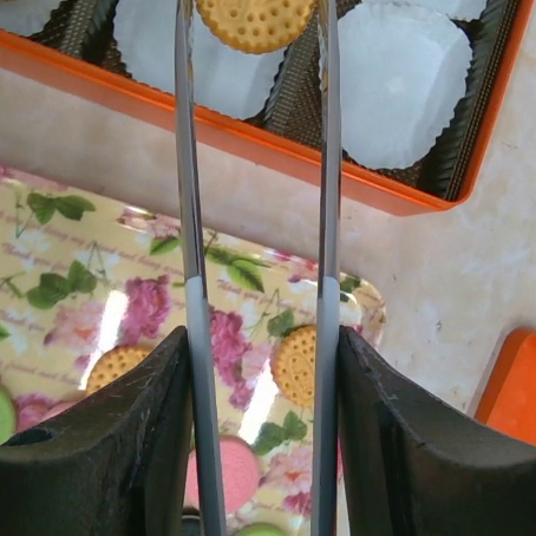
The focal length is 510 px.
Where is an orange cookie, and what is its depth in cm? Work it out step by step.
Pixel: (255, 14)
Opposite edges: (202, 17), (309, 17)
Size in the image = 309 − 202 = 107 px
Actual size ≈ 3.1 cm
Depth = focal length × actual size ÷ size in the image = 510 × 3.1 ÷ 107 = 14.8 cm
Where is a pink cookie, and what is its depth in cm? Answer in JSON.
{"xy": [242, 472], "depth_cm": 29.6}
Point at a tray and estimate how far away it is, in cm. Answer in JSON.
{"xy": [1, 274], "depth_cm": 27.2}
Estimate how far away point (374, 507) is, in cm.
8.0
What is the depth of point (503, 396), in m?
0.337
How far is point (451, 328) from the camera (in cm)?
33.3
